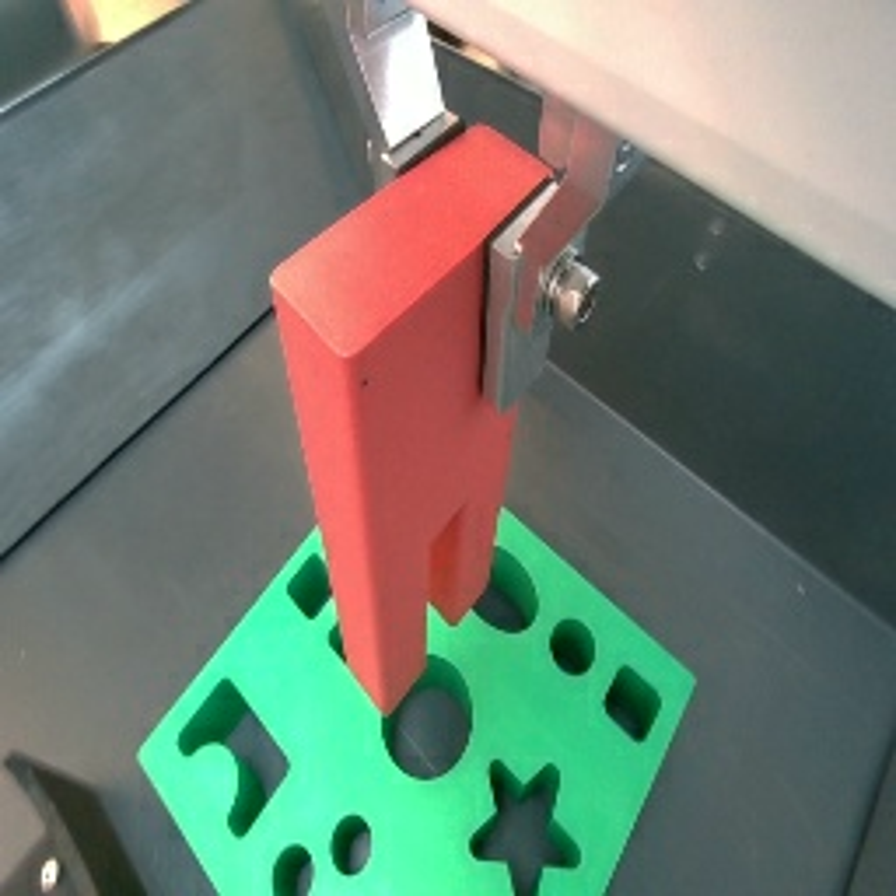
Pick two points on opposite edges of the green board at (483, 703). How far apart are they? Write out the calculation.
Real size ≈ 29.4 cm
Opposite edges: (180, 703), (687, 703)
Size in the image = 687 − 180 = 507 px
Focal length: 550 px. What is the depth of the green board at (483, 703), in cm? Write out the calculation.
Distance = focal length × real size / size in the image = 550 × 29.4 / 507 = 31.9 cm
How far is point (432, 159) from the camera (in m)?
0.12
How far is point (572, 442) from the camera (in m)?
0.45
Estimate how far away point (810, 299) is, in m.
0.33
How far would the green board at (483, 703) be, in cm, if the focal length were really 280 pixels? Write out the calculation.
Distance = focal length × real size / size in the image = 280 × 29.4 / 507 = 16.2 cm
